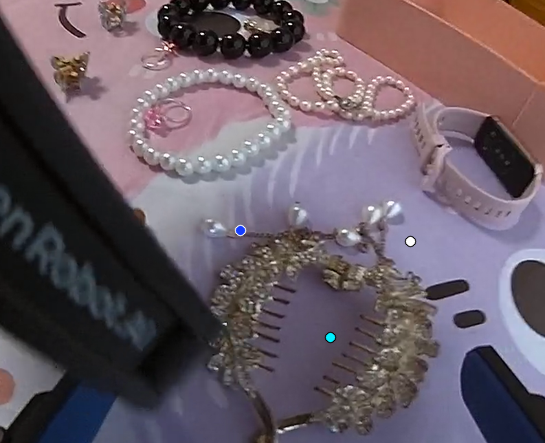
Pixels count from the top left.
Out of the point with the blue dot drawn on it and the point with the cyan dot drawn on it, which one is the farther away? The farther one is the point with the blue dot drawn on it.
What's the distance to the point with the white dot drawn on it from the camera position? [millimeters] I'd say 164 mm.
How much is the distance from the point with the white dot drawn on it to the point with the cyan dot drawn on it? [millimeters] It's about 57 mm.
